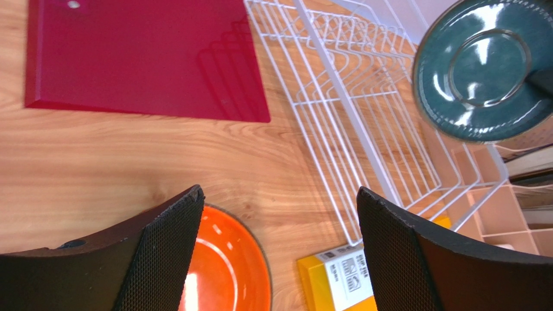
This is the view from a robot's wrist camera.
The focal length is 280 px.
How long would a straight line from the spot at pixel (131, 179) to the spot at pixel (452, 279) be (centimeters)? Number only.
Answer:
26.0
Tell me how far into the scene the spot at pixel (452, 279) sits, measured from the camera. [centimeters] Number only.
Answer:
6.6
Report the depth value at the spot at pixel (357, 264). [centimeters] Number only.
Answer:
33.3
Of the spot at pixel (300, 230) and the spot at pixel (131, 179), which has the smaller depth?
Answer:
spot at pixel (131, 179)
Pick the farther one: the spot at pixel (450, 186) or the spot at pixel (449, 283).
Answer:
spot at pixel (450, 186)
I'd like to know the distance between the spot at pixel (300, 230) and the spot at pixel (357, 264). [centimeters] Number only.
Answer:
7.8
